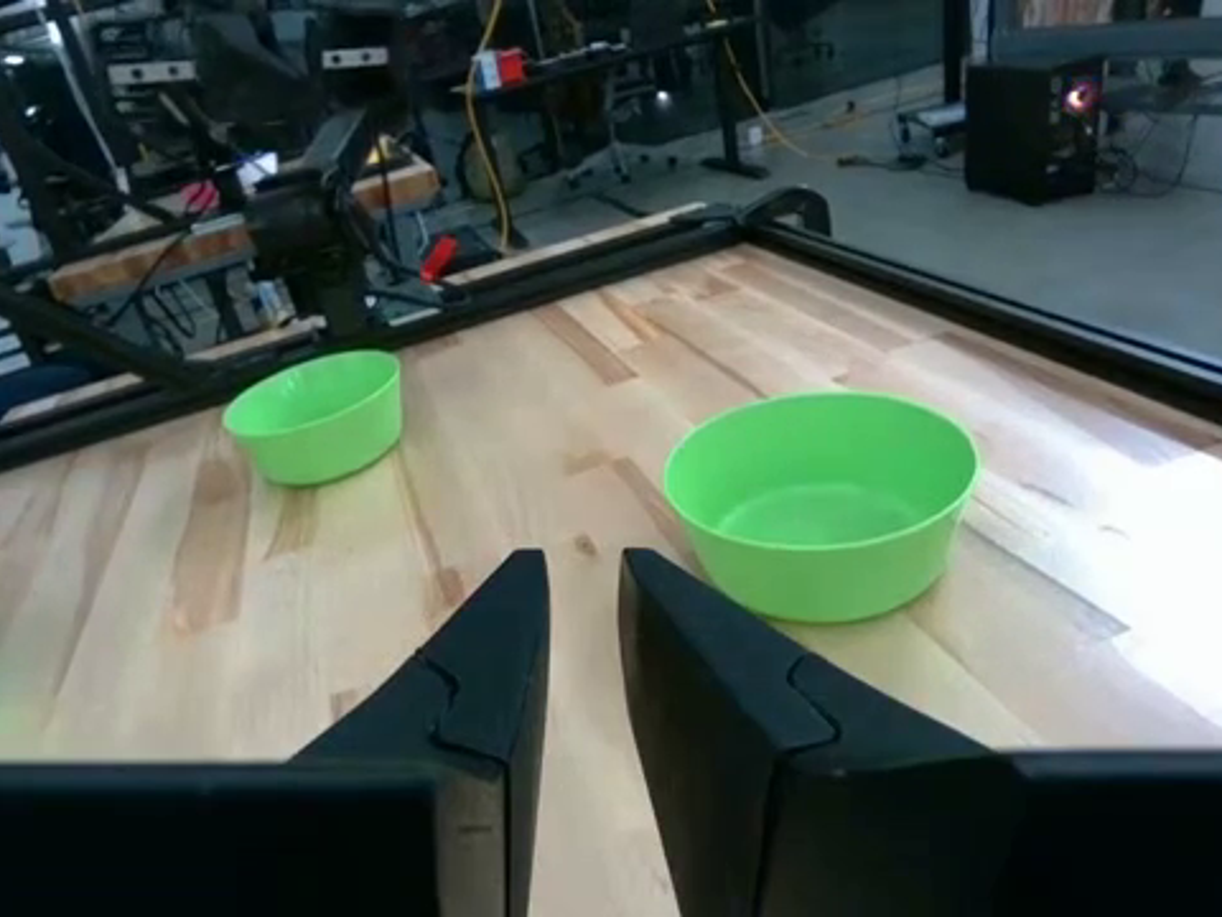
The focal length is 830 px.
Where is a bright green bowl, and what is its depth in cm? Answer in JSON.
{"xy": [322, 390], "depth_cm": 58.5}
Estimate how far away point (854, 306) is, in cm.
57.2
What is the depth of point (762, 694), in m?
0.07
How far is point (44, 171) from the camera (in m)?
1.72
